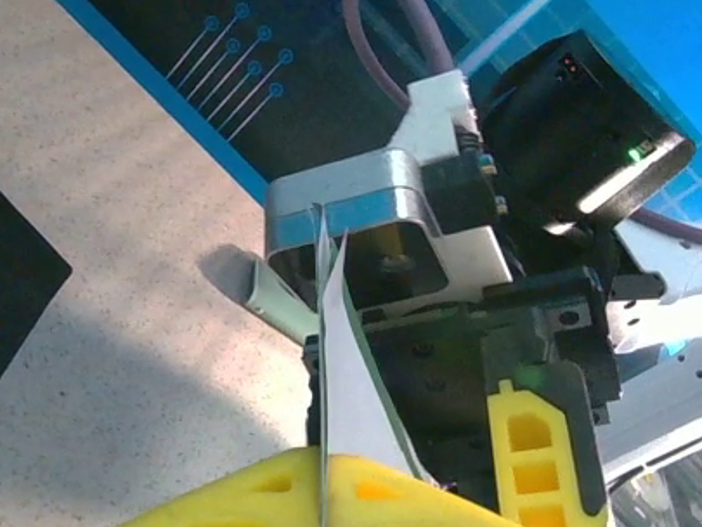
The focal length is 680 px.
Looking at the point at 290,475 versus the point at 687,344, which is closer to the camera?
the point at 290,475

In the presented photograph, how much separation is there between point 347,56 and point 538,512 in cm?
68.7

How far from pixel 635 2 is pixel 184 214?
508mm

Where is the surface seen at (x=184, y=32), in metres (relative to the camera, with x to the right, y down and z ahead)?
(-0.205, -0.285, 0.812)

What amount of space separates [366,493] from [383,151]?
0.334ft

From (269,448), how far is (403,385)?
0.40 m

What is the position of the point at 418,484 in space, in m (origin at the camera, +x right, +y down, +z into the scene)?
(0.008, 0.026, 0.081)

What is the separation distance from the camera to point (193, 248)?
2.192ft

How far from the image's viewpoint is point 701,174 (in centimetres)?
74.8

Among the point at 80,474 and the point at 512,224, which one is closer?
the point at 512,224

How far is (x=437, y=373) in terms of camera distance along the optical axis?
209 millimetres

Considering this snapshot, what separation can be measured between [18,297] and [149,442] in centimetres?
14.5

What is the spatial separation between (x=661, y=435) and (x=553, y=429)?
0.36 m

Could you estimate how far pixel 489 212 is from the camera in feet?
0.55

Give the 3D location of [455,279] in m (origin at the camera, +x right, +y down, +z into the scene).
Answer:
(0.029, 0.005, 0.195)

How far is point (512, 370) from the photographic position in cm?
18.7

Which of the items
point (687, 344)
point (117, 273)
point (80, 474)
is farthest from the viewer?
point (117, 273)

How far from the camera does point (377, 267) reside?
180 mm

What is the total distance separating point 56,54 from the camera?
0.69m

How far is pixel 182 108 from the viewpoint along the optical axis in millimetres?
831

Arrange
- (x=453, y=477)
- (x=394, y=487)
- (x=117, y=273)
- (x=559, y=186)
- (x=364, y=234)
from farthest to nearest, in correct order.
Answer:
(x=117, y=273) > (x=559, y=186) > (x=453, y=477) > (x=364, y=234) > (x=394, y=487)

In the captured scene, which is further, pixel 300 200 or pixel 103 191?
pixel 103 191

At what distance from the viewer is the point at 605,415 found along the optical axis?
0.731 feet
